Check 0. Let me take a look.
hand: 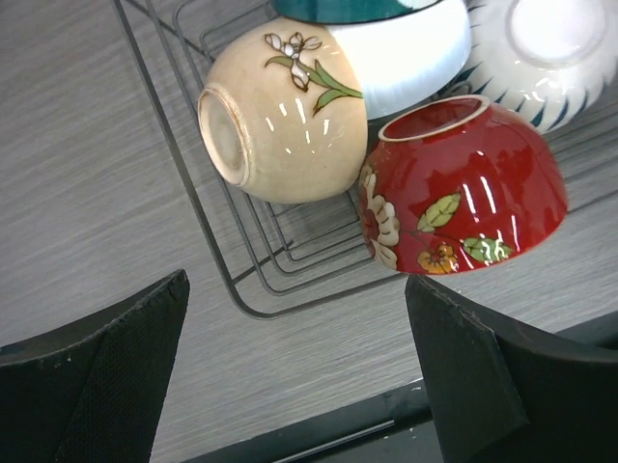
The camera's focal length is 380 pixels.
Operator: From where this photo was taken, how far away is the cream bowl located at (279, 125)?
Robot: 19.4 cm
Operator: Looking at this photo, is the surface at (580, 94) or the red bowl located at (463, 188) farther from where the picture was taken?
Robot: the surface at (580, 94)
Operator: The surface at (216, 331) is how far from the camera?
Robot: 33.8 cm
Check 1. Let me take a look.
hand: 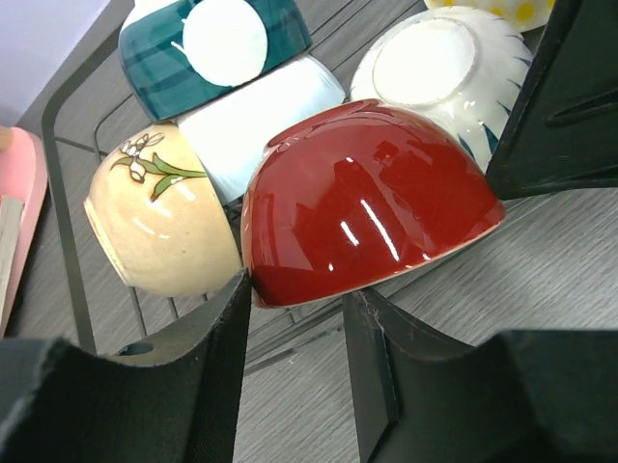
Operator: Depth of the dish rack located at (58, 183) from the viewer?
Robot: 45.9 cm
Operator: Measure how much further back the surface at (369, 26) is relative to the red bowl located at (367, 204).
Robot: 19.2 cm
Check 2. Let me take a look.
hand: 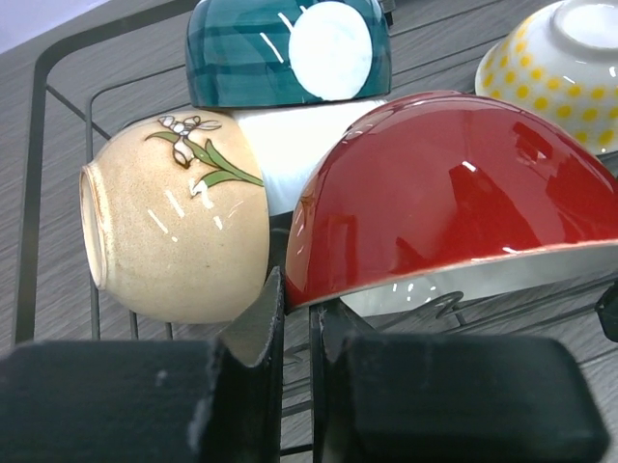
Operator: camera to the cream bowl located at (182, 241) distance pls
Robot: 15.8 cm
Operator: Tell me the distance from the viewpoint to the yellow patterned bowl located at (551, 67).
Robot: 22.3 cm
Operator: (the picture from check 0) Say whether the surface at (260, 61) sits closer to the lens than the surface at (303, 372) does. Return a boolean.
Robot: true
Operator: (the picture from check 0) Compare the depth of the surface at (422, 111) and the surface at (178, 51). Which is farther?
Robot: the surface at (178, 51)
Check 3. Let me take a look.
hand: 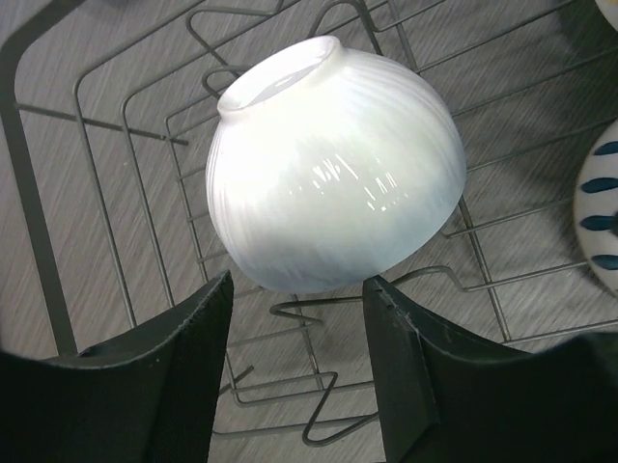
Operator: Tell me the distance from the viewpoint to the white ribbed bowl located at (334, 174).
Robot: 12.5 cm
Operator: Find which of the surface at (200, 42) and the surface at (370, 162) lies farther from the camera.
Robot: the surface at (200, 42)
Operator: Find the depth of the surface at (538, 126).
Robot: 20.3 cm
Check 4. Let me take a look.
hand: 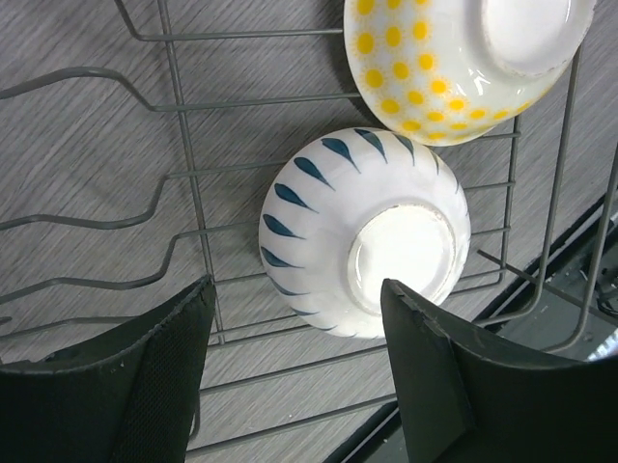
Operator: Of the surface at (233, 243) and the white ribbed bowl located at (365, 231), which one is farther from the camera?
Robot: the surface at (233, 243)
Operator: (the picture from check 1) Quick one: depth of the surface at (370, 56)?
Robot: 22.7 cm
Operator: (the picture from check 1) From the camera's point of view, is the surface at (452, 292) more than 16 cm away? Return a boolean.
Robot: true
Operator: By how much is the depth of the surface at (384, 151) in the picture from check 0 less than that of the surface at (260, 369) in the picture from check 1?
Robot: 8.8 cm
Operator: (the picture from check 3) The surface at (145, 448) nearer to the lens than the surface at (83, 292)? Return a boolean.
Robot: true
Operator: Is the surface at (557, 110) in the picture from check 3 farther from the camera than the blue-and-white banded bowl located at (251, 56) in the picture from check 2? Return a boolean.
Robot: true
